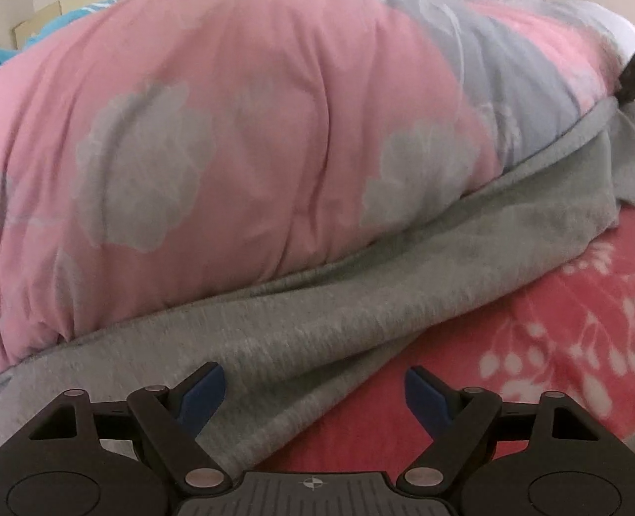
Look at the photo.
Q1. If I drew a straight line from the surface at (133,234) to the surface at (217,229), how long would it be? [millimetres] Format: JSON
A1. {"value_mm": 57}

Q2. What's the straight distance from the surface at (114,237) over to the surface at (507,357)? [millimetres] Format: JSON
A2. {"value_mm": 246}

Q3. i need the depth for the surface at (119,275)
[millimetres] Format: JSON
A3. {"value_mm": 225}

